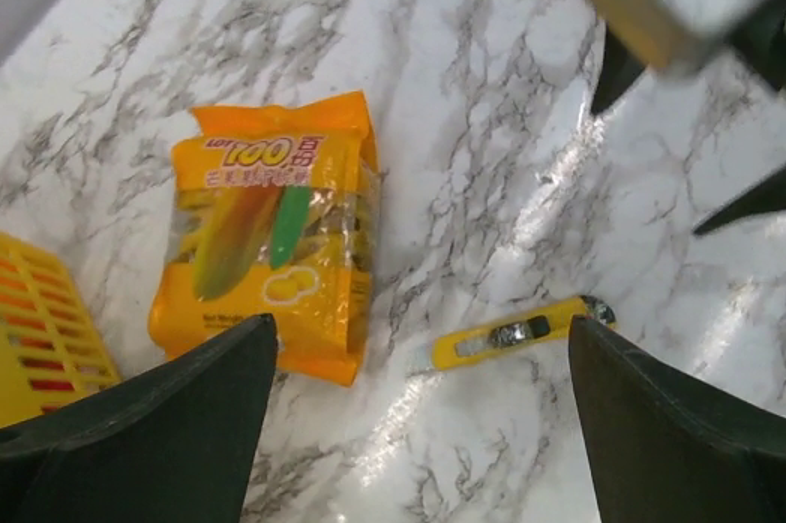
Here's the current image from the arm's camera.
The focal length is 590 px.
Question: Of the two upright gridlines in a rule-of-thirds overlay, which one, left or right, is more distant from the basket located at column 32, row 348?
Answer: right

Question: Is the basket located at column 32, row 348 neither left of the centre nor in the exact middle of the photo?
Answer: no

